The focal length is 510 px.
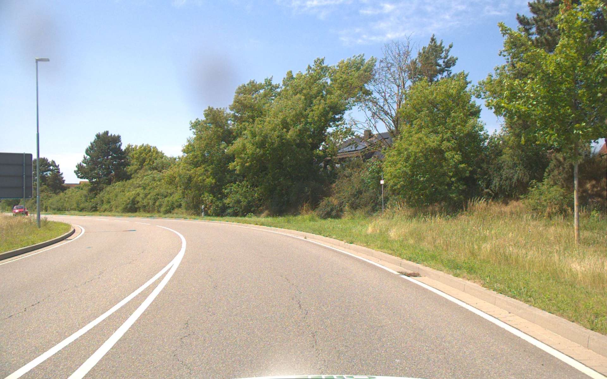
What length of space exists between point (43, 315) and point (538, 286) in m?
6.82

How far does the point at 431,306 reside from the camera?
6981 millimetres

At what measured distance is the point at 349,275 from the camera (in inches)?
375

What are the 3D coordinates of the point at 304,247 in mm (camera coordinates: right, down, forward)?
(-110, 1724, 15018)

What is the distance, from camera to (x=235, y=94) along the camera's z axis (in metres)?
47.3

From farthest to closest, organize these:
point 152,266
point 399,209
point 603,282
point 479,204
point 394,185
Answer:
point 394,185, point 399,209, point 479,204, point 152,266, point 603,282

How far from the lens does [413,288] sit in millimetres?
8306

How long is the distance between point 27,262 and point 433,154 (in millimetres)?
19454

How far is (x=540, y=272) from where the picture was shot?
9498 millimetres

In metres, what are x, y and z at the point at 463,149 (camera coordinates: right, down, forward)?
(8.49, -1.93, 27.85)

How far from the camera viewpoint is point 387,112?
31.5 metres

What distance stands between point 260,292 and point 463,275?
11.3 feet

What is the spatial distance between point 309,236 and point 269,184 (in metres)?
19.1

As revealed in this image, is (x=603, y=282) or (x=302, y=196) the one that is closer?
(x=603, y=282)

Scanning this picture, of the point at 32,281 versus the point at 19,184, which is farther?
the point at 19,184

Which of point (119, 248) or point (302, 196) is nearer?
point (119, 248)

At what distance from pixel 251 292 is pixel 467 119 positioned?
76.6 ft

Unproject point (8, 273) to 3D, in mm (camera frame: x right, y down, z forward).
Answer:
(-6552, 1814, 11135)

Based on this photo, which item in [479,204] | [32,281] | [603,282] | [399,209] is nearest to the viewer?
[603,282]

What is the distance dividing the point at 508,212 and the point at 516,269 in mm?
13761

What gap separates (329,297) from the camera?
7.54 metres

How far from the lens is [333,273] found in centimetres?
988

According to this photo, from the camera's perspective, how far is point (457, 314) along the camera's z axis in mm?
6456
